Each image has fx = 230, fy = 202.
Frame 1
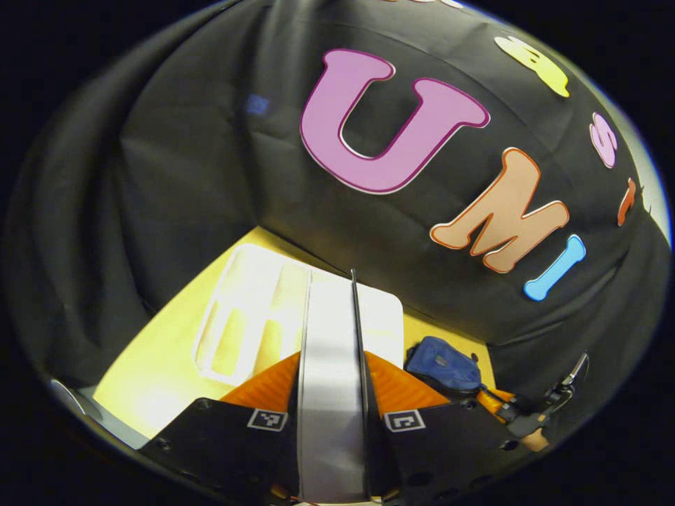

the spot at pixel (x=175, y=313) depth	0.334 meters.
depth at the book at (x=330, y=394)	0.093 meters.
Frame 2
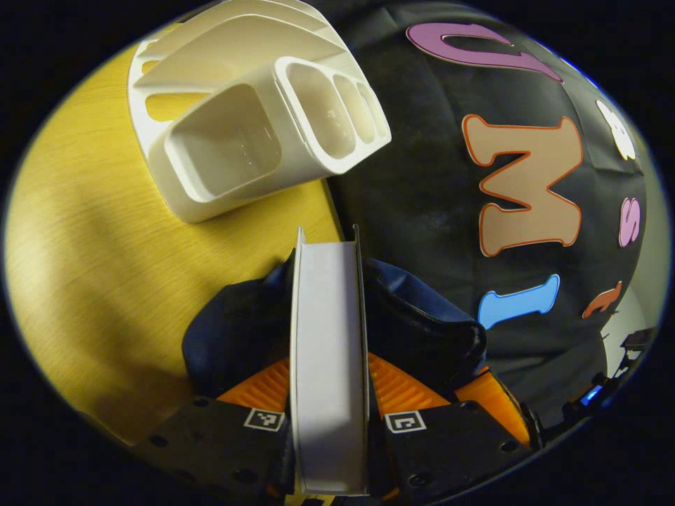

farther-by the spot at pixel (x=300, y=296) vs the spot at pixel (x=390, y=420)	0.075 meters.
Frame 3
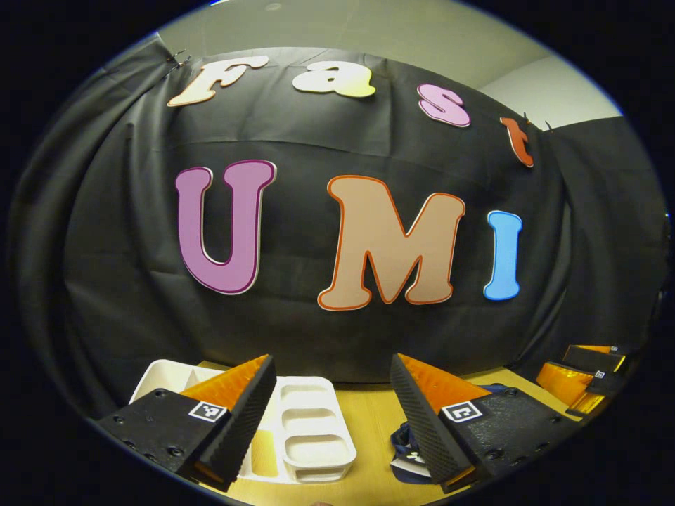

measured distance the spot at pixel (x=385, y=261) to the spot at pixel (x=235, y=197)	0.333 meters.
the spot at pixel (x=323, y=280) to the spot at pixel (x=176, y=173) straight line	0.421 meters.
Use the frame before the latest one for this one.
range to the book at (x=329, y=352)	0.116 meters.
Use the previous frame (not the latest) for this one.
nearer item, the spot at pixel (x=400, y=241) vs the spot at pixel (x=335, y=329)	The spot at pixel (x=335, y=329).
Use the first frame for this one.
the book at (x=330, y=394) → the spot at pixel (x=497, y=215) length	0.422 meters.
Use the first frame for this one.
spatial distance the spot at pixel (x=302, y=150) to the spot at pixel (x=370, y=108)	0.146 meters.
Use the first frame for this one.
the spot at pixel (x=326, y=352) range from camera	0.117 meters.
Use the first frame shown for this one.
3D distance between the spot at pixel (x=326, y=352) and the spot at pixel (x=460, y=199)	0.355 meters.
